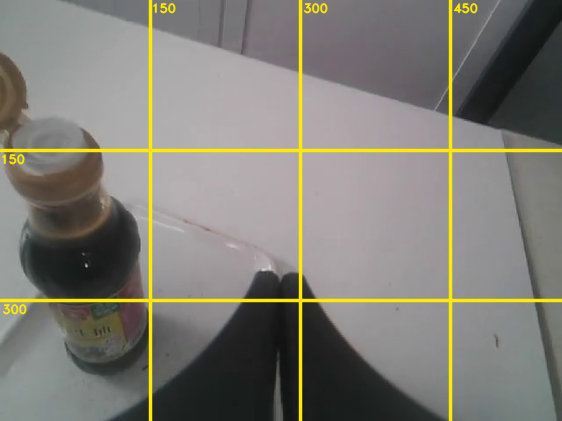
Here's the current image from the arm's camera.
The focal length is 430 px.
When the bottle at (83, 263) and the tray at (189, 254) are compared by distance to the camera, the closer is the bottle.
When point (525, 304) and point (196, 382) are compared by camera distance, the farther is point (525, 304).
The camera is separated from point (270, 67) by 68 centimeters.
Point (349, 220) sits 51 centimeters from the camera.
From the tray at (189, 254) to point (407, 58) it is 71 centimeters.
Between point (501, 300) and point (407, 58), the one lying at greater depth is point (407, 58).
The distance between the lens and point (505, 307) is 46 centimeters.
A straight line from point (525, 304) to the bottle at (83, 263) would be 44 centimeters long.
